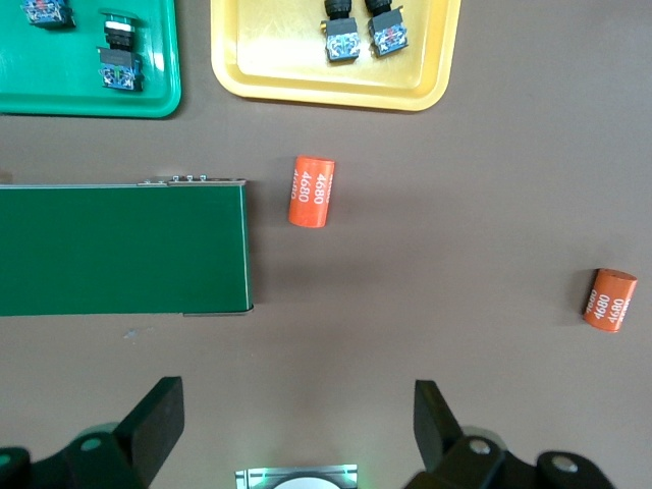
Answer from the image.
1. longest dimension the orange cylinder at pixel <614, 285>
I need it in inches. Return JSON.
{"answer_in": 3.3}
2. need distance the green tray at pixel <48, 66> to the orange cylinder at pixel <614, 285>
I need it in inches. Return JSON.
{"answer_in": 29.7}
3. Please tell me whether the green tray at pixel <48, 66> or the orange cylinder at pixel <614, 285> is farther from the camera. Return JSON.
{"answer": "orange cylinder"}
